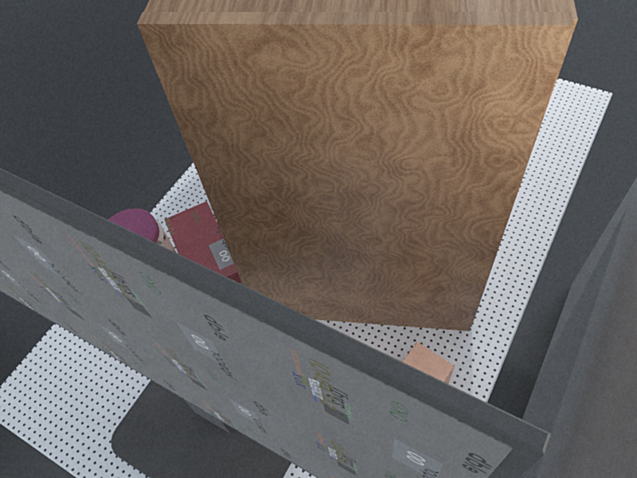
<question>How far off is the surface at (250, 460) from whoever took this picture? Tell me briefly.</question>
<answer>I'd estimate 26.7 in.</answer>
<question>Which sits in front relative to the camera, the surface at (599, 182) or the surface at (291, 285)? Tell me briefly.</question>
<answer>That's the surface at (291, 285).</answer>
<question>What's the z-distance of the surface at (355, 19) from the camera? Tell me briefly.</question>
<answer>About 15.1 in.</answer>
